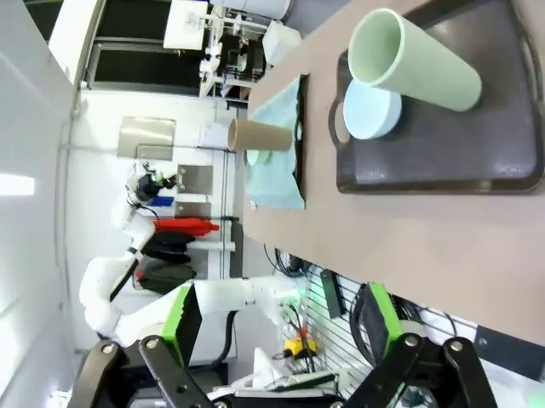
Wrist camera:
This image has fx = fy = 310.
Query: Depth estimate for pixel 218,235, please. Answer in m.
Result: 4.38 m
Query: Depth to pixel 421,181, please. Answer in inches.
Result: 16 in
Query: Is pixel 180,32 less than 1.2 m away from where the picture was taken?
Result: No
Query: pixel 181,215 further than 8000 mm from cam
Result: No
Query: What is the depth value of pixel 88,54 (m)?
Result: 3.44 m
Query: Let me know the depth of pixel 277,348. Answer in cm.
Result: 295 cm
